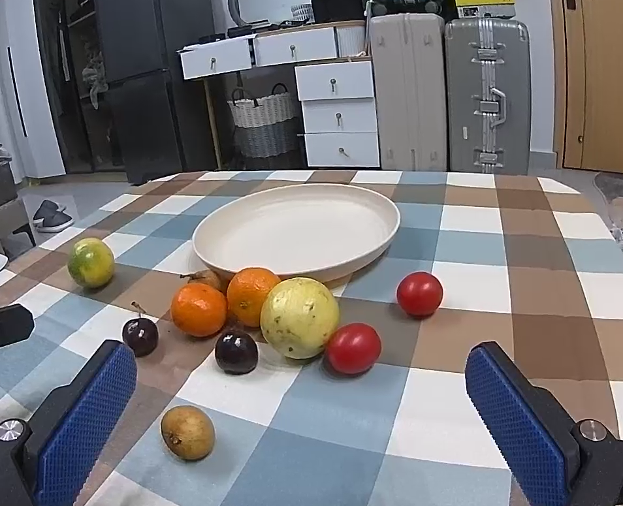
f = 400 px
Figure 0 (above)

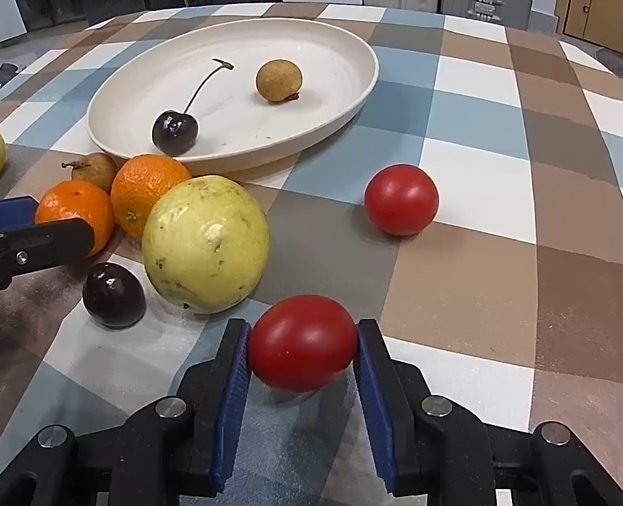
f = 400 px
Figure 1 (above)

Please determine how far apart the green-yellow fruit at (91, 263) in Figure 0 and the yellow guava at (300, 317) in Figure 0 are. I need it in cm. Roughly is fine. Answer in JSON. {"answer_cm": 26}
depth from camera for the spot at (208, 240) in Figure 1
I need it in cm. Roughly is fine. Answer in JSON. {"answer_cm": 15}
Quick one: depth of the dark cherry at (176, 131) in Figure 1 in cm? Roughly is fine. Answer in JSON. {"answer_cm": 25}
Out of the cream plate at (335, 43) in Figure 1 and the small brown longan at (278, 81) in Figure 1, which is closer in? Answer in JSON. {"answer": "small brown longan"}
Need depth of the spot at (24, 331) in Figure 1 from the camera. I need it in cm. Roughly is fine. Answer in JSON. {"answer_cm": 18}
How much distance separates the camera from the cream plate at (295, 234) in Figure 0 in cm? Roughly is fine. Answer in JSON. {"answer_cm": 48}
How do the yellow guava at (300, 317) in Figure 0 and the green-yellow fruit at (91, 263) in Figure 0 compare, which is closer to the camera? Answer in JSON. {"answer": "yellow guava"}
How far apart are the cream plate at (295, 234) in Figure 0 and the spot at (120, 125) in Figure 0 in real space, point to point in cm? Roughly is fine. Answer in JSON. {"answer_cm": 250}
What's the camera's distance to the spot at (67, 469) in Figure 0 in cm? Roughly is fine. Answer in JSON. {"answer_cm": 6}
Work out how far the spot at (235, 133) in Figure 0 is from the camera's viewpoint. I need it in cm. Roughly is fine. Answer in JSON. {"answer_cm": 225}
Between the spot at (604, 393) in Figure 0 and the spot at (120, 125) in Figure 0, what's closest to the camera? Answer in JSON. {"answer": "spot at (604, 393) in Figure 0"}
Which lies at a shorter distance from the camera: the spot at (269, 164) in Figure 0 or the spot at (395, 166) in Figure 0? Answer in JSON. {"answer": "spot at (395, 166) in Figure 0"}
